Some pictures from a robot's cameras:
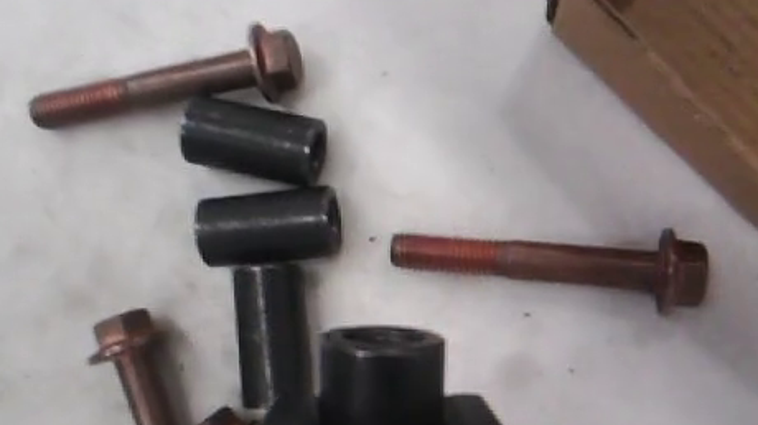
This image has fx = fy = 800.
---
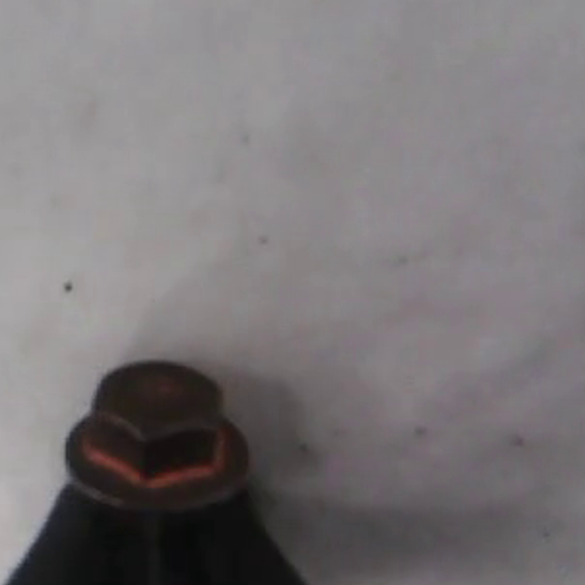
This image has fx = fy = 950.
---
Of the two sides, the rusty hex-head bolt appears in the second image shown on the left.
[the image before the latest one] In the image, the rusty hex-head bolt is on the left.
